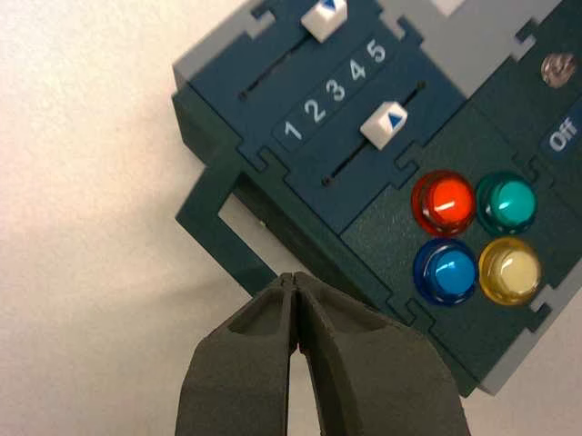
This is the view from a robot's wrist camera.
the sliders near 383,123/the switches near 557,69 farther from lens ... switches
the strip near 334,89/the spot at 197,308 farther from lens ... spot at 197,308
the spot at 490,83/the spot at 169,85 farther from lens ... spot at 169,85
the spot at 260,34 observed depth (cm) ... 18.8
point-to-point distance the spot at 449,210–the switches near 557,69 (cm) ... 10.5
